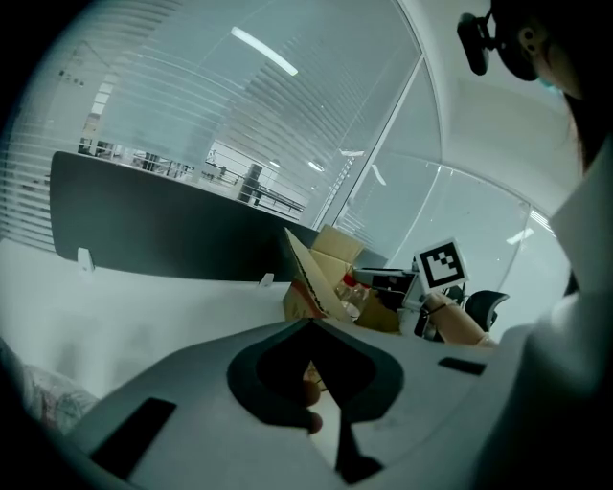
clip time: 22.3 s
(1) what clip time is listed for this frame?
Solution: the clip time listed is 22.3 s.
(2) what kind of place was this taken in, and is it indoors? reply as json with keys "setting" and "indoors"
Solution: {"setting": "office with glass walls", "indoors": true}
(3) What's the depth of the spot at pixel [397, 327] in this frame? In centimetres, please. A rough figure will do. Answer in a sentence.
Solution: The distance from the camera to the spot at pixel [397, 327] is 29 centimetres.
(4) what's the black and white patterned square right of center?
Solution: a fiducial marker tag
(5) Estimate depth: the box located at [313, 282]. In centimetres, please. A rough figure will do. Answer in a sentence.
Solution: Relative to the camera, the box located at [313, 282] sits at a depth of 18 centimetres.
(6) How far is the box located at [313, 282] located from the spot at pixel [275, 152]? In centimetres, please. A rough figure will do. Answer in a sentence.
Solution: The box located at [313, 282] and the spot at pixel [275, 152] sit about 38 centimetres from each other.
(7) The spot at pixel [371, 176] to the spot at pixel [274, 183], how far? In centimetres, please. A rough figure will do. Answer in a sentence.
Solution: The segment joining the spot at pixel [371, 176] and the spot at pixel [274, 183] has a length of 48 centimetres.
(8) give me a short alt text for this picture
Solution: fisheye gripper view of an office desk
